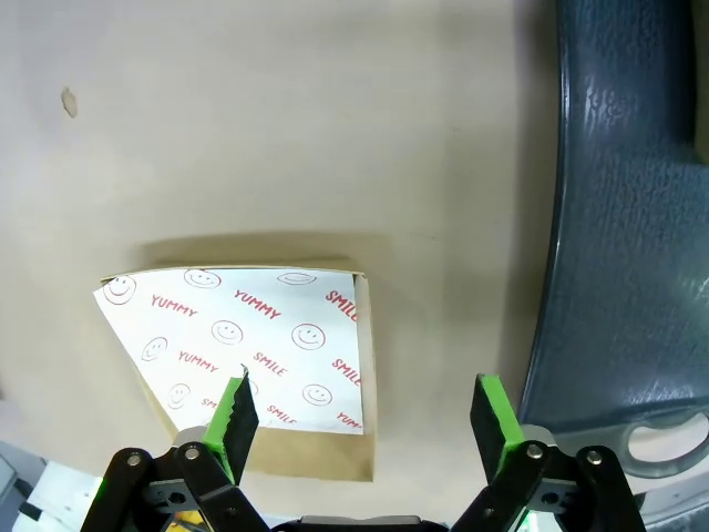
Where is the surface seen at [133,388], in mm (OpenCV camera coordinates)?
(-159, 81, 250)

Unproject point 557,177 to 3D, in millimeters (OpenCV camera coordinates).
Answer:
(84, -41, 149)

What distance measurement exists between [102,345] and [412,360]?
0.670 feet

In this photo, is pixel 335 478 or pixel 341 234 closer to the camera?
pixel 341 234

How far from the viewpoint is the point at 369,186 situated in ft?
0.55

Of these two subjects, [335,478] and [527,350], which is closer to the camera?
[527,350]

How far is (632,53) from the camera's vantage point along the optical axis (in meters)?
0.12

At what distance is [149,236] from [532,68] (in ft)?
0.65

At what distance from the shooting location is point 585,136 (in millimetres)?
142

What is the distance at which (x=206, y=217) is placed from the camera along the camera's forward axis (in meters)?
0.18

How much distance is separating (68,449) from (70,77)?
1.227 feet

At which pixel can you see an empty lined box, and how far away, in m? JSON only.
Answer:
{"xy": [249, 339], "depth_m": 0.214}

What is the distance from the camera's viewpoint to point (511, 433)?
0.321 ft

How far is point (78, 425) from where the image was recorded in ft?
0.96

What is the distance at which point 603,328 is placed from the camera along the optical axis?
186 millimetres

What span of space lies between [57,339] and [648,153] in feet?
1.25

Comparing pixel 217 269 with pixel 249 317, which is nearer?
pixel 217 269

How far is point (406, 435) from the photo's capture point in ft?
0.79
